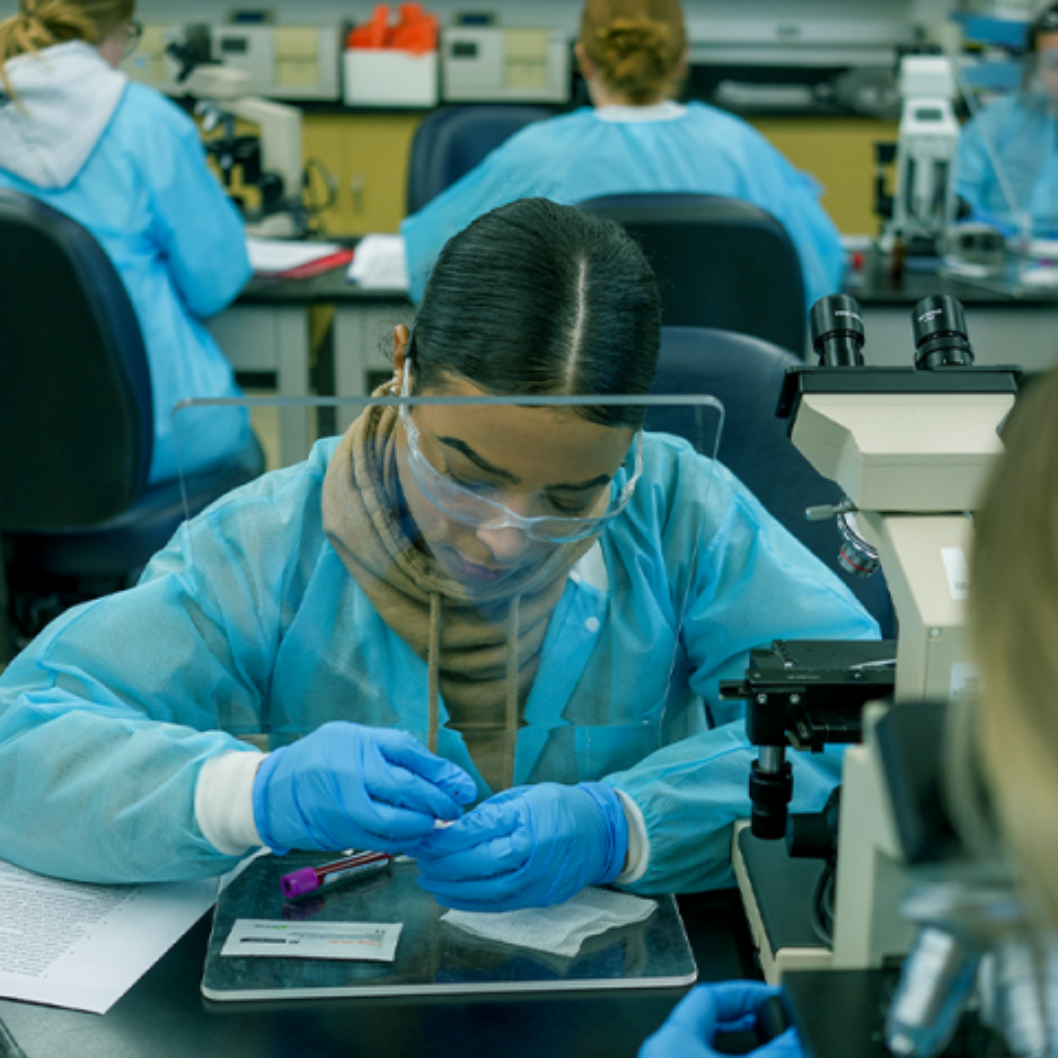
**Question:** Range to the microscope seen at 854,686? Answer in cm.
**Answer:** 125 cm

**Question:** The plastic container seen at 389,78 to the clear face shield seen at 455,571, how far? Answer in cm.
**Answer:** 346 cm

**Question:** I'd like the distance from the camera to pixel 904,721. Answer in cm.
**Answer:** 101 cm

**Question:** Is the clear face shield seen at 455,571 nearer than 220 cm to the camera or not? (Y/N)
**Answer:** Y

